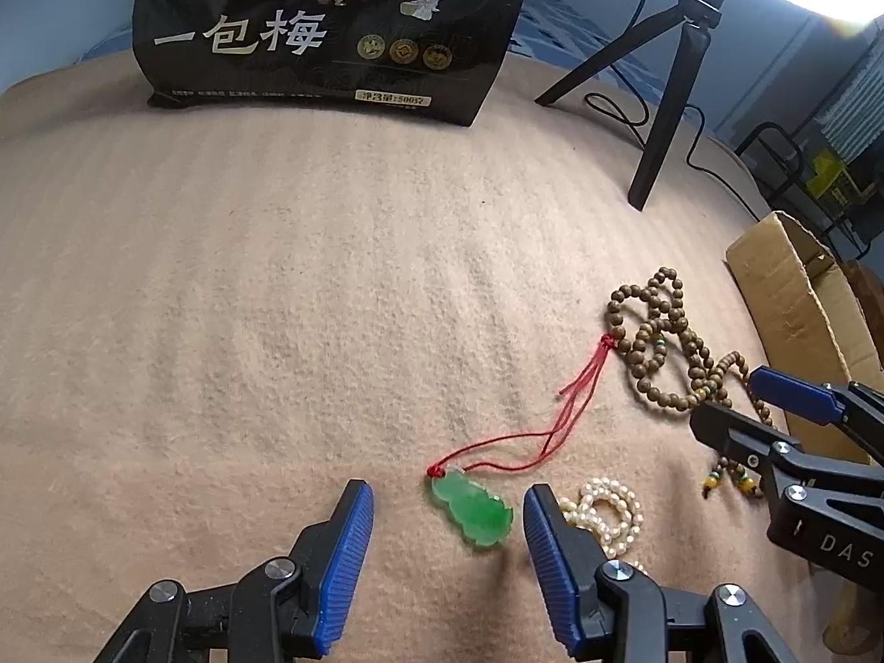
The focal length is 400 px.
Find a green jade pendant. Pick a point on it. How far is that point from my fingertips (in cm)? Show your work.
Where the fingertips would meet: at (443, 495), depth ≈ 13.1 cm
Green jade pendant: at (484, 519), depth ≈ 12.7 cm
Forward = object depth - fingertip depth = 12.7 - 13.1 = -0.4 cm
Right of the fingertips ≈ 1.3 cm
Down from the fingertips ≈ 0.8 cm
Distance = √(forward² + right² + down²) = √((-0.4)² + 1.3² + 0.8²) = 1.6 cm
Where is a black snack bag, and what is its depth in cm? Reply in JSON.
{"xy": [415, 43], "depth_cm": 16.6}
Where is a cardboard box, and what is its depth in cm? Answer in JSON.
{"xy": [775, 262], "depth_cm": 19.9}
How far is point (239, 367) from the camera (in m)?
0.126
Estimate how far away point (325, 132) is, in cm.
18.4
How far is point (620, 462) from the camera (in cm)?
15.2
